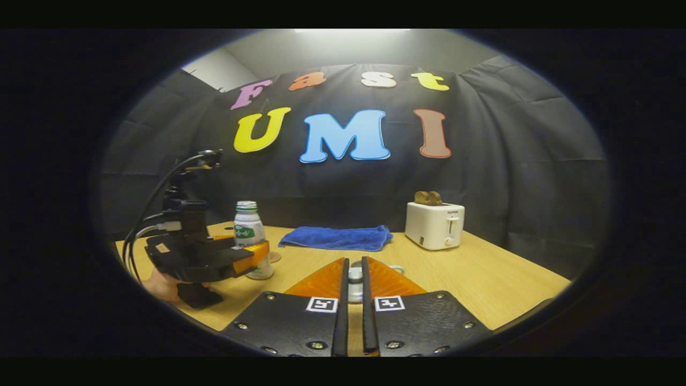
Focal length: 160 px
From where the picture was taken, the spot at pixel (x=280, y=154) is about 66.5 cm away.
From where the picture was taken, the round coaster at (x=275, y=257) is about 39.4 cm away.
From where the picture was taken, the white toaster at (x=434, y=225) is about 42.2 cm away.
